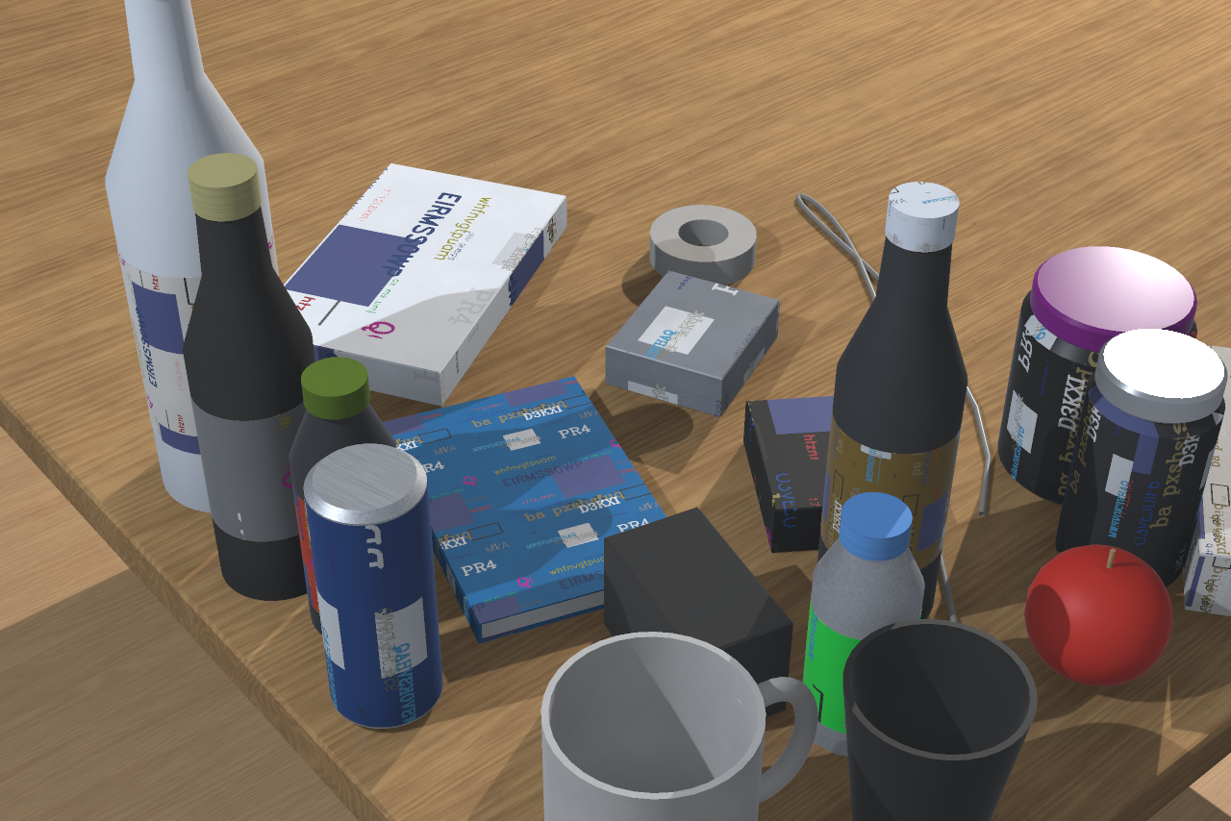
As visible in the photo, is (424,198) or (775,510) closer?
(775,510)

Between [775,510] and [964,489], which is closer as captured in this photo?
[775,510]

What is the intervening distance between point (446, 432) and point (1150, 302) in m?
0.378

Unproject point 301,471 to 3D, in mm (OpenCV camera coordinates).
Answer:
(-144, 28, 828)

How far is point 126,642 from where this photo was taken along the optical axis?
6.051 feet

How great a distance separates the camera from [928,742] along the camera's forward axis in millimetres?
802

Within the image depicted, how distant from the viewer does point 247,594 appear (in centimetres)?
91.1

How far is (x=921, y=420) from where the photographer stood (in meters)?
0.811

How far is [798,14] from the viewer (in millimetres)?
1441

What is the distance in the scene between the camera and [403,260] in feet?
3.650

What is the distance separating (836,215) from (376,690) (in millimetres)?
524

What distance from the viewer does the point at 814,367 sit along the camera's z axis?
42.03 inches

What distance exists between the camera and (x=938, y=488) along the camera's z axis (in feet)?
2.767

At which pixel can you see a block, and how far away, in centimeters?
(694, 594), 83.0 centimeters

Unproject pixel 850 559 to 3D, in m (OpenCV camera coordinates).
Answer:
(0.101, 0.064, 0.775)

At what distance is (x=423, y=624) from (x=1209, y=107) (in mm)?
795

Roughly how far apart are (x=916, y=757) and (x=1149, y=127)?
72.7 centimetres

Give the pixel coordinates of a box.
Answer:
(692,342)

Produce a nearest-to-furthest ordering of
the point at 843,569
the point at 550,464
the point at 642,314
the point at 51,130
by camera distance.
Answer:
the point at 843,569, the point at 550,464, the point at 642,314, the point at 51,130
